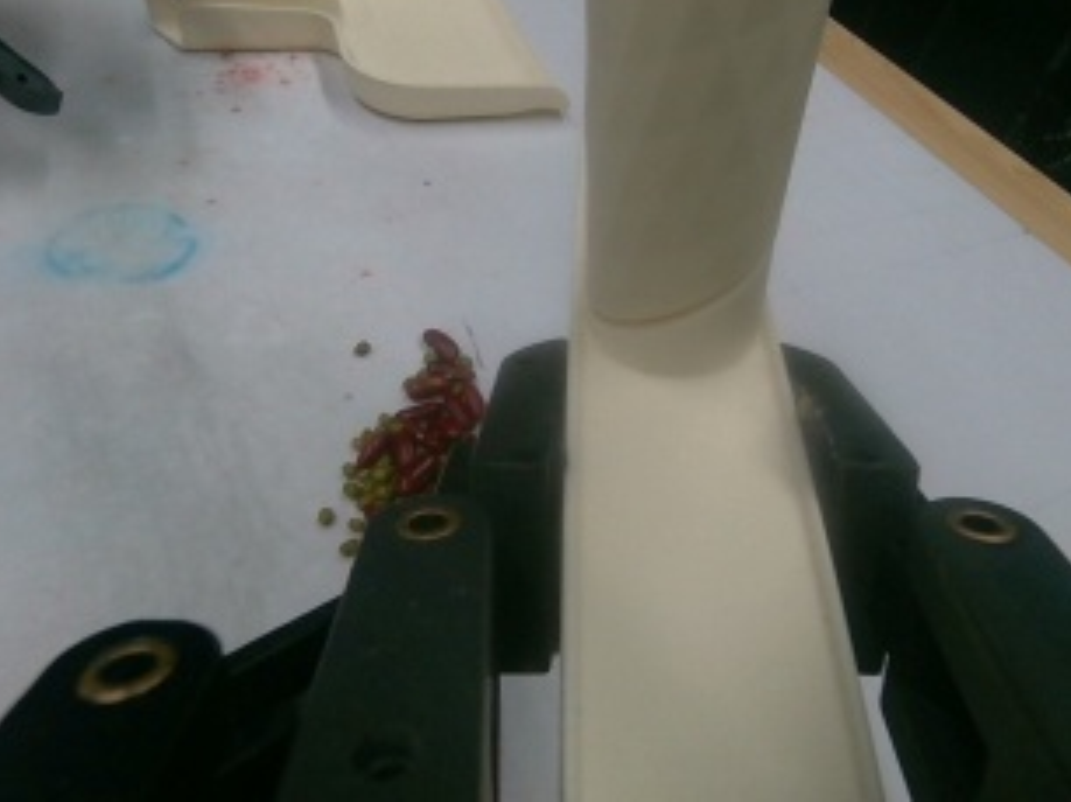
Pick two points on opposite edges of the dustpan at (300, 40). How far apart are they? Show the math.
True span ≈ 17.6 cm
Edges: (169, 40), (523, 40)
Span in pixels = 523 − 169 = 354 px
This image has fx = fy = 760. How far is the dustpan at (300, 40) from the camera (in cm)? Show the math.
Distance = focal length × true span / span in pixels = 760 × 17.6 / 354 = 37.8 cm
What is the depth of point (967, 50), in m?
1.397
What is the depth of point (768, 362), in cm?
9.7
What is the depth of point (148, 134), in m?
0.317
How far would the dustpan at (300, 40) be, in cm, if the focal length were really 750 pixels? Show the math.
Distance = focal length × true span / span in pixels = 750 × 17.6 / 354 = 37.3 cm
